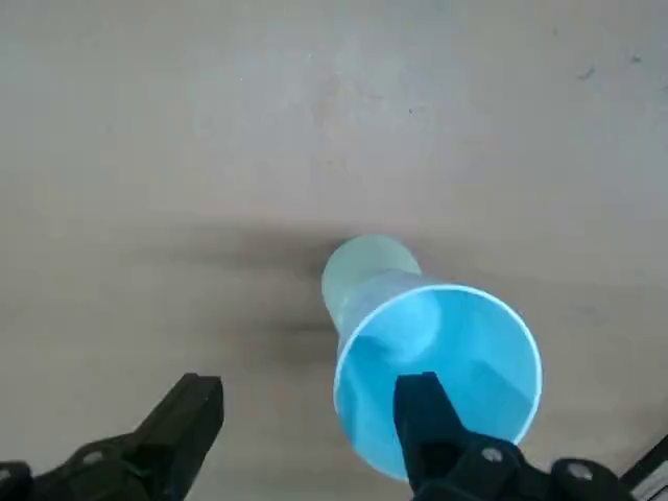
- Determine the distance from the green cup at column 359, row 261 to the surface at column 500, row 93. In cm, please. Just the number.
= 15
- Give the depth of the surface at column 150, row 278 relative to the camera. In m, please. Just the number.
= 0.30
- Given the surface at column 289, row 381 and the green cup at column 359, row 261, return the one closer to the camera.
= green cup at column 359, row 261
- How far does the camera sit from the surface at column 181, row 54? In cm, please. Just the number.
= 27
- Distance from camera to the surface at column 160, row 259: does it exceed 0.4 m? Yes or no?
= no
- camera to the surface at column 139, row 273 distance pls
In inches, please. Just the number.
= 12
